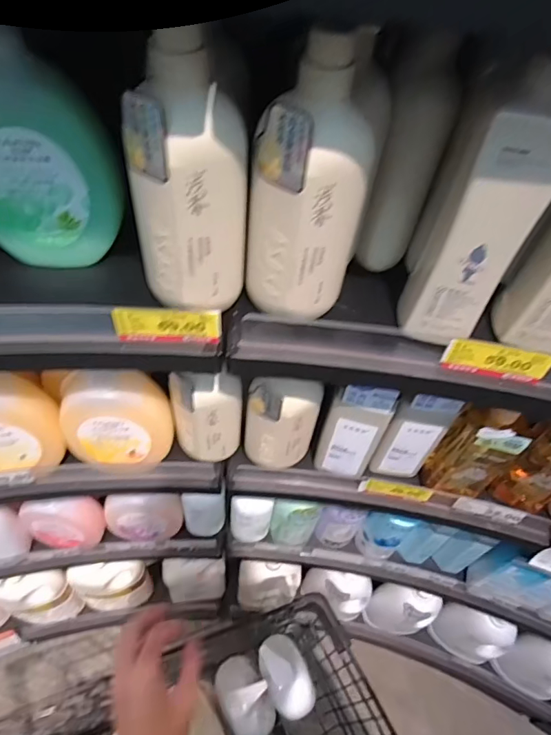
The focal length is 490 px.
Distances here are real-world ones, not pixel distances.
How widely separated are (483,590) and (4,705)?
1.16 m

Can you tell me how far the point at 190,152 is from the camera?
329 millimetres

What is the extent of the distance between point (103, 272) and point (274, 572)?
747mm

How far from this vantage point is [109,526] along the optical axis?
2.877ft

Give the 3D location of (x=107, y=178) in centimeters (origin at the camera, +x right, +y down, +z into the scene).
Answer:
(-15.6, -17.5, 44.9)

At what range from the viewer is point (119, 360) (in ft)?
1.78

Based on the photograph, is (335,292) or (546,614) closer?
(335,292)

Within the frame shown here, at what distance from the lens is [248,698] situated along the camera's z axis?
662mm

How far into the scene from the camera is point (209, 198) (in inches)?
14.19

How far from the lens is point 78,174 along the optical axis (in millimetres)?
427

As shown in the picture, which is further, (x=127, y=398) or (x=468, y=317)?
(x=127, y=398)

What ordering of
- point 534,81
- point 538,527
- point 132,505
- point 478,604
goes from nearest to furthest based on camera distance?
point 534,81
point 538,527
point 132,505
point 478,604

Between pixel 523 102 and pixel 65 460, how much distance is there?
63.8 cm

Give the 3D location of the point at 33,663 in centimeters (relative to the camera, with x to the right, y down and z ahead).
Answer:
(-60.5, 73.9, 121.4)

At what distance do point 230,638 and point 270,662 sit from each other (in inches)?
25.44

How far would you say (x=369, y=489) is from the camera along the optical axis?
68.6 cm

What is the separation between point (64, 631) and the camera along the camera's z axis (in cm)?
115.8

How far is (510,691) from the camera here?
1.14 meters

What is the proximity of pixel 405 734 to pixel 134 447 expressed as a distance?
39.47 inches

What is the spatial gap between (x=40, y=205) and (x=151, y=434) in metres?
0.31

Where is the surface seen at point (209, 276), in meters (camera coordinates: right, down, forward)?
(-0.057, -0.079, 0.420)

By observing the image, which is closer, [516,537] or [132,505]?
[516,537]

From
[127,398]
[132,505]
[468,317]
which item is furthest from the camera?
[132,505]
